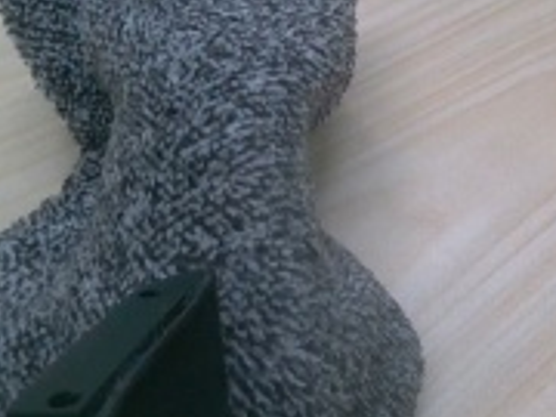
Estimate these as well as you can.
The distance between the lens and pixel 242,313 is 10.9 cm.
The distance between the lens and pixel 489,387 is 15.6 cm.
The distance between the lens and pixel 149,78 is 13.0 cm.
The distance between the lens and pixel 270,115 is 12.4 cm.
The distance between the lens and pixel 304,294 is 11.5 cm.
The distance between the lens and pixel 492,248 is 17.7 cm.
In this image, the depth of pixel 125,10 is roughly 14.6 cm.
